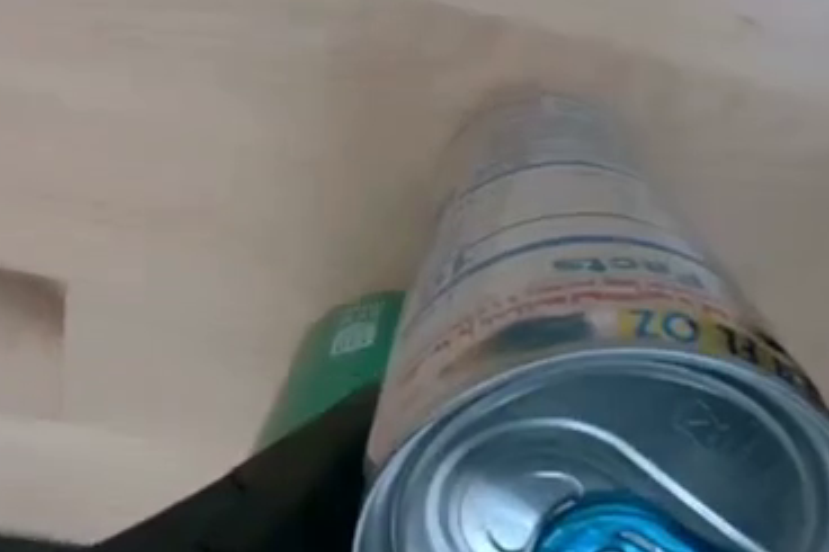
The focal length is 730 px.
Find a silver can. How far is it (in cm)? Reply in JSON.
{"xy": [611, 537], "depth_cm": 7.0}
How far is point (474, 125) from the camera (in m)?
0.181
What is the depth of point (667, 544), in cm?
7.0
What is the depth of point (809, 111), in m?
0.191
